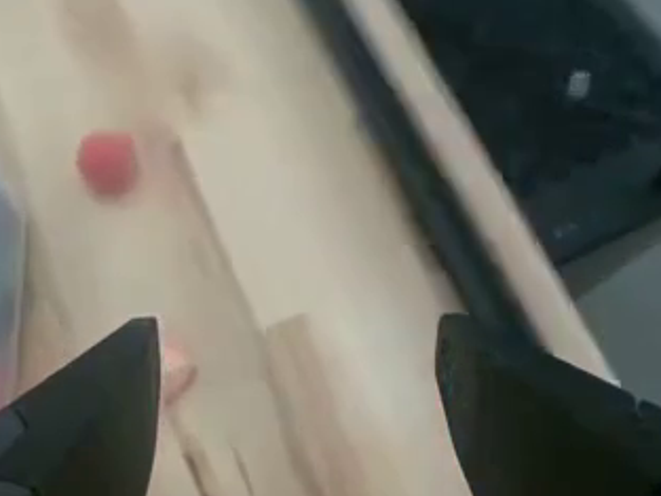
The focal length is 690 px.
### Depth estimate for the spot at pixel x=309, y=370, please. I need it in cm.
33.3 centimetres

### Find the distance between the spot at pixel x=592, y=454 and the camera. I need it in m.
0.073 metres

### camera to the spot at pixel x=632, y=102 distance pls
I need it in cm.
66.9 centimetres

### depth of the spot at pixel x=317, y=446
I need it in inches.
12.7 inches

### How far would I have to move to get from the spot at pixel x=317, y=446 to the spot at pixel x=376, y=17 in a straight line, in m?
0.227 metres

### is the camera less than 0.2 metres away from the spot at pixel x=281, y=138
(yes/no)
no

